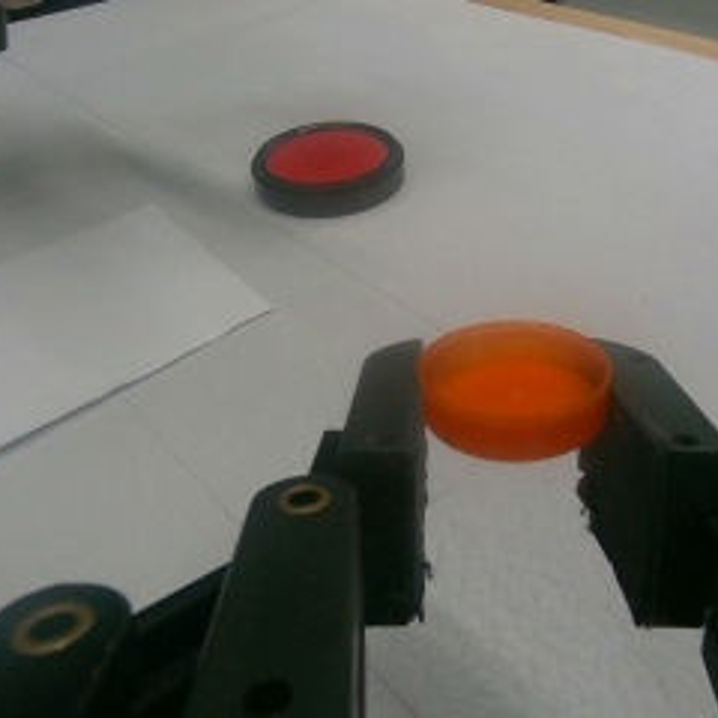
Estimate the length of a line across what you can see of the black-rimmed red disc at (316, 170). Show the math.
Physical size ≈ 6.6 cm
Edge pixels: (252, 170), (402, 170)
Size in the image = 402 - 252 = 150 px
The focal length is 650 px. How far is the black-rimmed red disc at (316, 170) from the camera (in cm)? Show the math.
Depth = focal length · physical size / size in the image = 650 · 6.6 / 150 = 28.6 cm
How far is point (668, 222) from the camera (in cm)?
26.8
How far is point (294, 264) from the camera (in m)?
0.253
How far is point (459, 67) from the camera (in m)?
0.403
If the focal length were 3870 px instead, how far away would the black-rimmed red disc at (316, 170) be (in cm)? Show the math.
Depth = focal length · physical size / size in the image = 3870 · 6.6 / 150 = 170.3 cm
